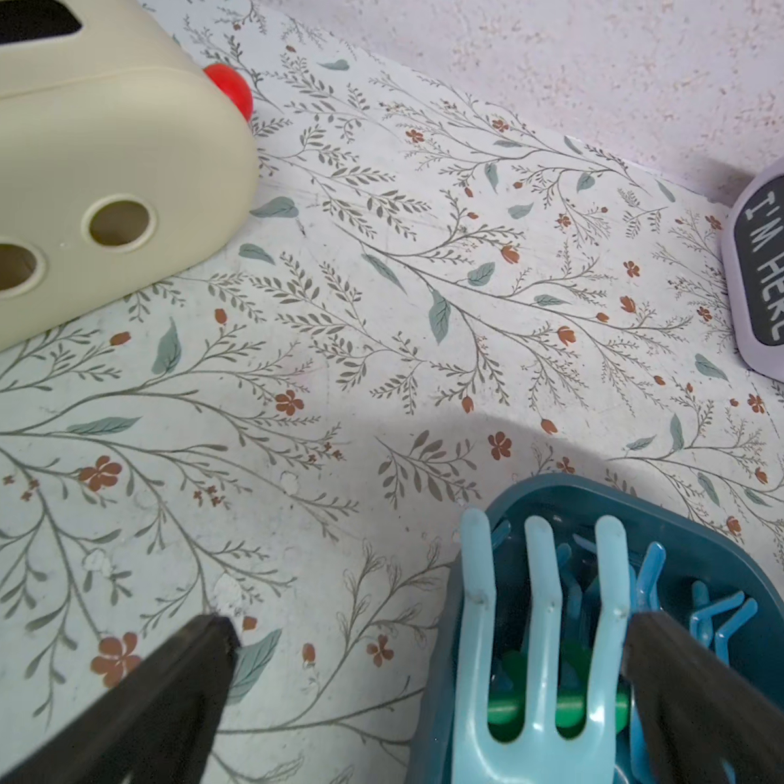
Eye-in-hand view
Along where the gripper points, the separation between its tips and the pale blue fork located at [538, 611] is 4 cm.
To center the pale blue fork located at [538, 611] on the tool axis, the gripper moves 3 cm to the right and 5 cm down.
